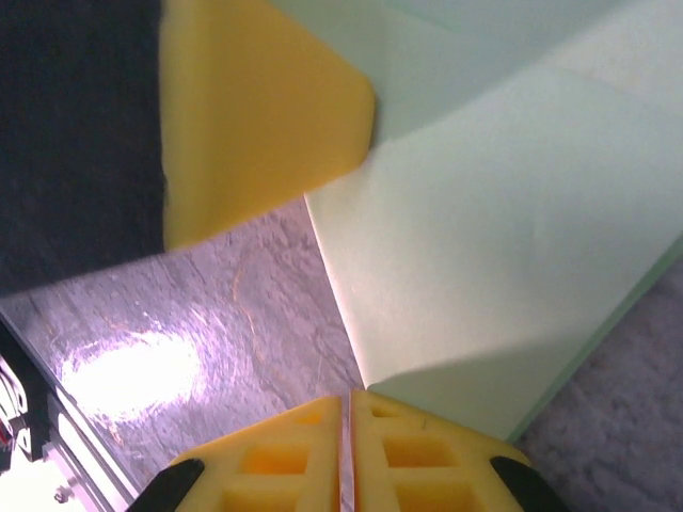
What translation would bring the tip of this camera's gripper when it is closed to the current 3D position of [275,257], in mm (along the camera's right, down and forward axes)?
(-17, -35, 7)

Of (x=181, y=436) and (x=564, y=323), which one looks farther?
(x=181, y=436)

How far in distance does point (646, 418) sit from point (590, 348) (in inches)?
0.48

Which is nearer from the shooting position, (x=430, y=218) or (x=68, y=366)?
(x=430, y=218)

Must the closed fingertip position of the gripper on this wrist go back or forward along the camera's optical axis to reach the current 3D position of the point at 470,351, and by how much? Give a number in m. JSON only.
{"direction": "back", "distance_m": 0.018}

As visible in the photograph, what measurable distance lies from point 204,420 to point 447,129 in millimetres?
120

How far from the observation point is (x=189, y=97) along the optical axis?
0.159 ft

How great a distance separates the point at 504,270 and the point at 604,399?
0.080ft

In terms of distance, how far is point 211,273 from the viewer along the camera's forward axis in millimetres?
117

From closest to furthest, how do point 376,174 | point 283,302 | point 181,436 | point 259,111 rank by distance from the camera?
point 259,111
point 376,174
point 283,302
point 181,436

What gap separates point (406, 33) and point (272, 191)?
0.036 meters

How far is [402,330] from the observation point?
83 mm

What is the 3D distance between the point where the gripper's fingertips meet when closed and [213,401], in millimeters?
58

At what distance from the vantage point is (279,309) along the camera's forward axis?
104mm

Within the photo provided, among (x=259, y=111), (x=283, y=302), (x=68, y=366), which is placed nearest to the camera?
(x=259, y=111)

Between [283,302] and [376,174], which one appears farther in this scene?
[283,302]

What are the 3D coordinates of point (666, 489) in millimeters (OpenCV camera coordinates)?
(48, 34, 61)

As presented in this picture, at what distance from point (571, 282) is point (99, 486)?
0.259 metres

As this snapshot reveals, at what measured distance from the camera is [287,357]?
105 mm

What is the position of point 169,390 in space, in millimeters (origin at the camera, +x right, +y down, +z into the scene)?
(-62, 48, 149)

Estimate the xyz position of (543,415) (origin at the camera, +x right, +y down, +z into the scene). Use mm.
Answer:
(34, 27, 70)

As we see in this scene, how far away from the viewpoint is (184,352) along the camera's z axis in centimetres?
13.6

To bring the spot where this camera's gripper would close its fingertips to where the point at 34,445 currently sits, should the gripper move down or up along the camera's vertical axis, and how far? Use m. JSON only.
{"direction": "down", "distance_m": 0.082}

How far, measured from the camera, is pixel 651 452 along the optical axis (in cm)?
6.1

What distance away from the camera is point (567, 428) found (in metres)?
0.068

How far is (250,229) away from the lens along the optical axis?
104 mm
